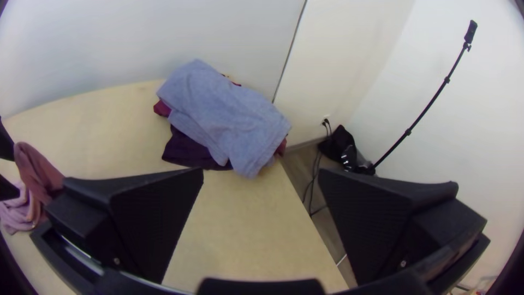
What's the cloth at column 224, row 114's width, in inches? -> It measures about 5.9 in.
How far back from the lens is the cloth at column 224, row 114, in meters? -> About 0.353 m from the camera.
